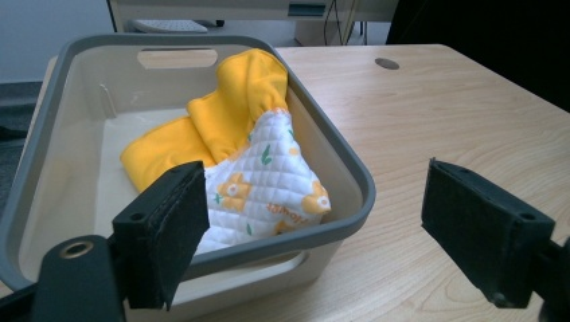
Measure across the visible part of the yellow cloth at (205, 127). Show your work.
Real size ≈ 16.3 cm
Edges: (137, 187), (279, 63)
Apparent size = √((279 - 137)² + (187 - 63)²) = 189 px
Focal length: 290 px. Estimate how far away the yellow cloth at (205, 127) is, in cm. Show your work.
Depth = focal length × real size / apparent size = 290 × 16.3 / 189 = 25.0 cm
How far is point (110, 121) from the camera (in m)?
0.320
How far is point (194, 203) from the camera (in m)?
0.085
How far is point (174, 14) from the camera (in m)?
1.258
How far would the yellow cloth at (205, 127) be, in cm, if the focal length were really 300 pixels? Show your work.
Depth = focal length × real size / apparent size = 300 × 16.3 / 189 = 25.9 cm
